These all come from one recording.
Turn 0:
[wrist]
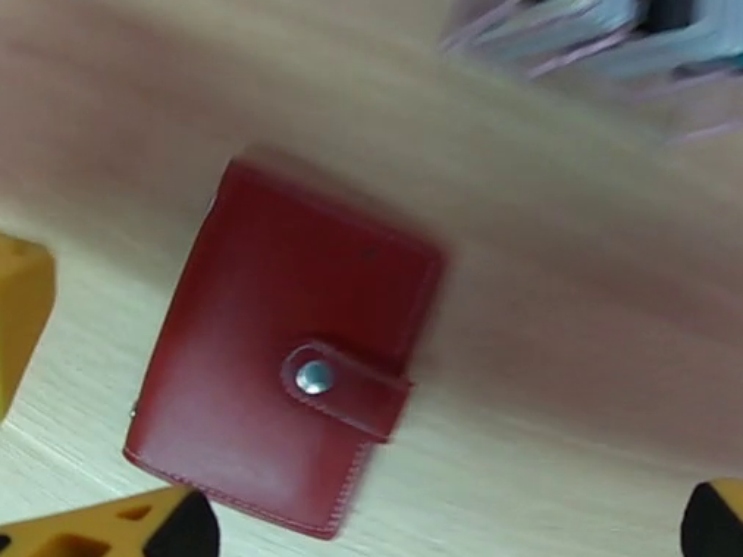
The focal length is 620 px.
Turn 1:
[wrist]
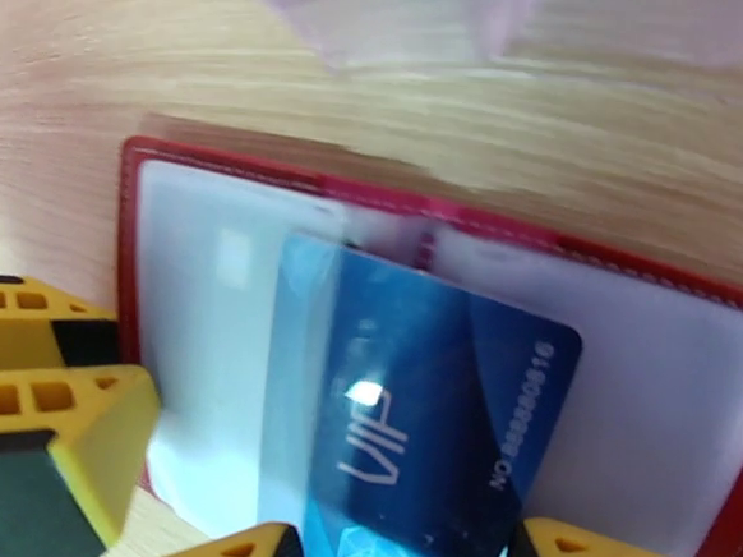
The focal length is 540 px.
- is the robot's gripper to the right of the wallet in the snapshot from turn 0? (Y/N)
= Y
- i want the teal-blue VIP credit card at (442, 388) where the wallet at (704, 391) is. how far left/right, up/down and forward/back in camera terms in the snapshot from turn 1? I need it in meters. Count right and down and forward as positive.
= (+0.042, +0.000, -0.012)
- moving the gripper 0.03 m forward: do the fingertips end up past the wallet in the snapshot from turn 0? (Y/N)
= N
